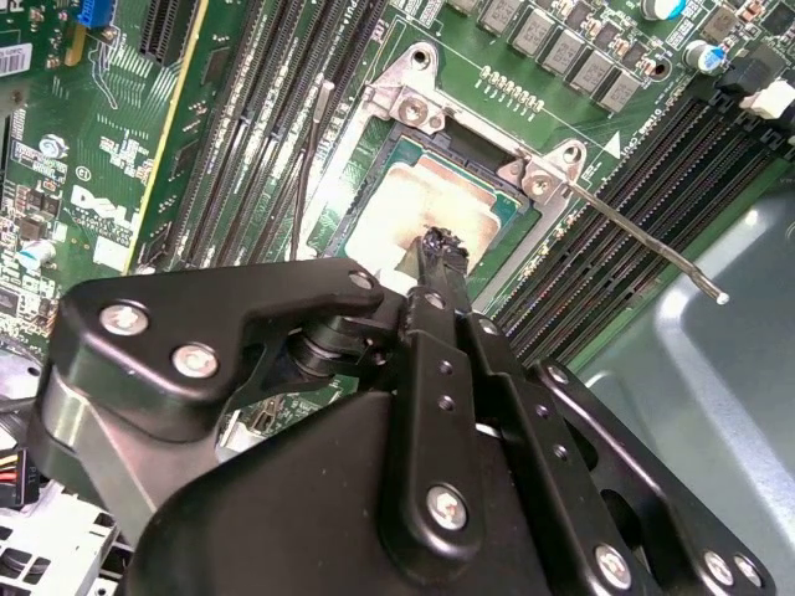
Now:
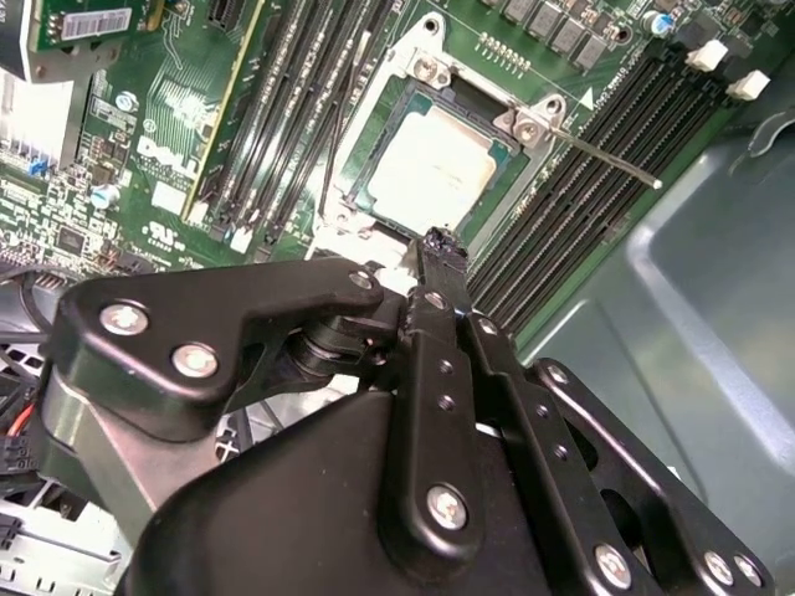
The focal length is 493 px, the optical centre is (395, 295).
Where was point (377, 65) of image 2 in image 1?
[354, 104]
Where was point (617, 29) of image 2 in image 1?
[654, 62]
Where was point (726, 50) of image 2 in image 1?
[794, 92]
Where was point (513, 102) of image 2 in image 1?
[522, 150]
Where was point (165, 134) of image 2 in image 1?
[103, 183]
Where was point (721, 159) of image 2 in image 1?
[774, 216]
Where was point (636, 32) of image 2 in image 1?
[677, 67]
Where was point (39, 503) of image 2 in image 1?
out of view
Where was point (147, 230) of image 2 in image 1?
hidden
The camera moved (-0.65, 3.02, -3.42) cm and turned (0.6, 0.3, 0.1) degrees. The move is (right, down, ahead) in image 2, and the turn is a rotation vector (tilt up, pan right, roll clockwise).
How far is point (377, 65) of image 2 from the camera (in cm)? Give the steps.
Same point in image 1: (354, 104)
Lens distortion: small
With the camera's turn undone = (354, 104) rotated by (-0.6, -0.3, -0.1) degrees = (351, 110)
Disparity in y = 110 - 65 = 45 px
Pixels from centre = 110 - 295 = -185 px
Depth = (focal length * move down - pixels from centre * move ahead) / disparity = (493 * 3.02 - (-185) * (-3.42)) / 45 = (1488.86 - 632.7) / 45 = 856.16 / 45 = 19.0 cm
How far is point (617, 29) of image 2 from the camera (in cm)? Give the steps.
Same point in image 1: (654, 62)
Lens distortion: small
With the camera's turn undone = (654, 62) rotated by (-0.6, -0.3, -0.1) degrees = (649, 68)
Disparity in y = 68 - 29 = 39 px
Pixels from centre = 68 - 295 = -227 px
Depth = (focal length * move down - pixels from centre * move ahead) / disparity = (493 * 3.02 - (-227) * (-3.42)) / 39 = (1488.86 - 776.34) / 39 = 712.52 / 39 = 18.3 cm
